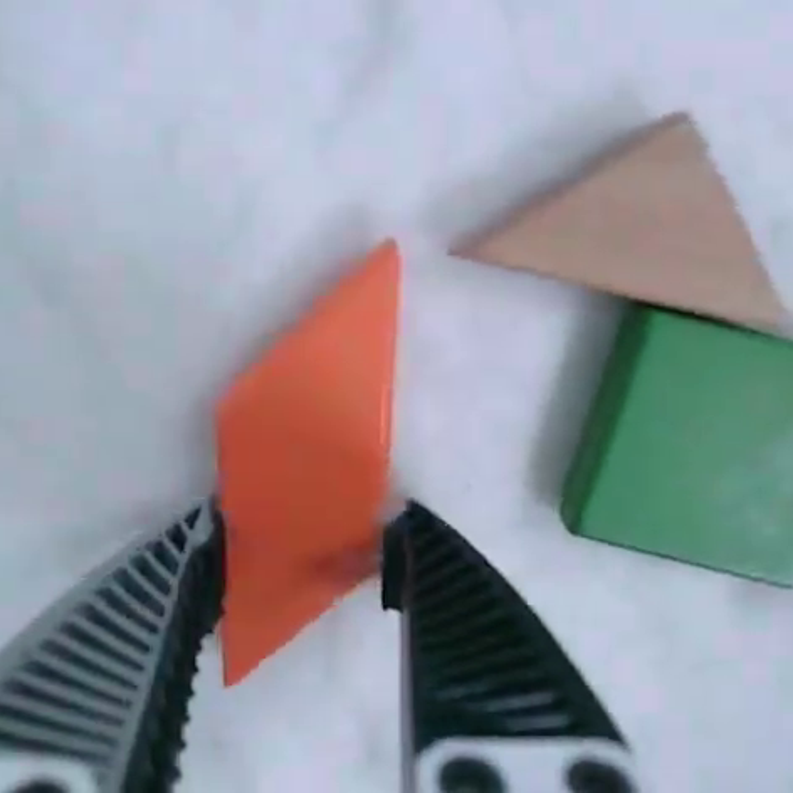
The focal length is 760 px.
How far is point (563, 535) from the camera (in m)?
0.118
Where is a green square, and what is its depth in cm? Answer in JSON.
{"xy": [708, 447], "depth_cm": 10.4}
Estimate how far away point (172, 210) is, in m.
0.106
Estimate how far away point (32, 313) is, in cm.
11.1
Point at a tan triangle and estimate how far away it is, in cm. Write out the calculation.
Position in the image: (639, 220)
Opposite edges: (615, 295), (656, 122)
Size in pixels = √((656 - 615)² + (295 - 122)²) = 178 px
True size ≈ 2.3 cm
Depth = focal length · true size / size in pixels = 760 · 2.3 / 178 = 9.8 cm
